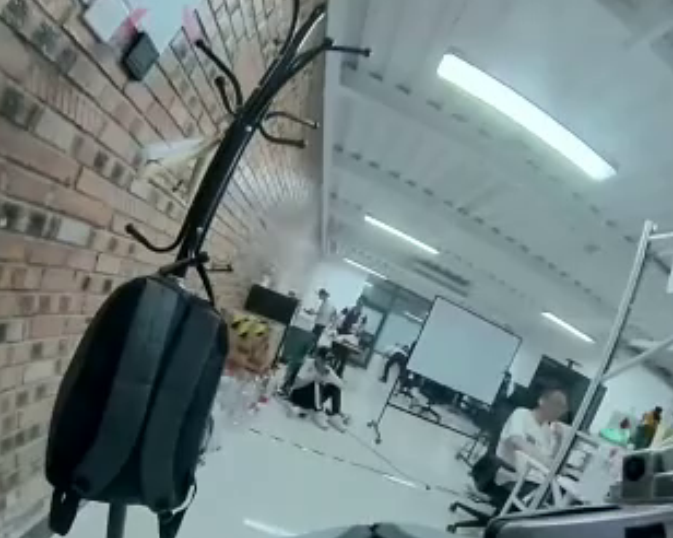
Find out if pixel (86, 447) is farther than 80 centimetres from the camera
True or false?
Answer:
False.
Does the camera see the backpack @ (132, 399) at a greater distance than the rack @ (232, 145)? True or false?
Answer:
False.
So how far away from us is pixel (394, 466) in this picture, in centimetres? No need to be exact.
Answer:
Around 253 centimetres.
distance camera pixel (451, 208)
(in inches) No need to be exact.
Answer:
Around 163 inches.
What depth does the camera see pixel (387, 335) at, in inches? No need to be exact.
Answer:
Around 162 inches.
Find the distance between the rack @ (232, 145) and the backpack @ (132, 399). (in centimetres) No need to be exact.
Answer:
Around 55 centimetres.
